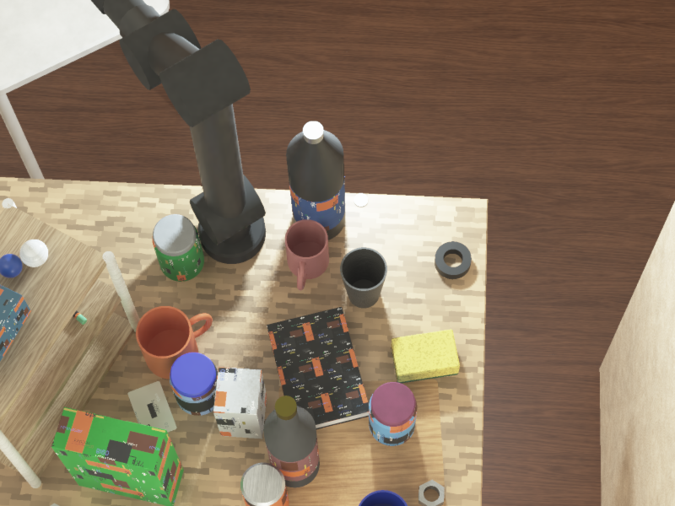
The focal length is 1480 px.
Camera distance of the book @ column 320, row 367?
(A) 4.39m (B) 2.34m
B
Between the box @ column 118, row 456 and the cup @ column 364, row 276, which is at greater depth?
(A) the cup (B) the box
A
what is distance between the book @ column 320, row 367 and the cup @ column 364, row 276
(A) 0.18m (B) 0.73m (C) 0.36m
A
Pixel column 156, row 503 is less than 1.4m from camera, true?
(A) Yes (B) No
B
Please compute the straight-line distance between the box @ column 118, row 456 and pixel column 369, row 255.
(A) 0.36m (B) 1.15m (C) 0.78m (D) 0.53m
D
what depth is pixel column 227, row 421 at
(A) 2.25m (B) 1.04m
A
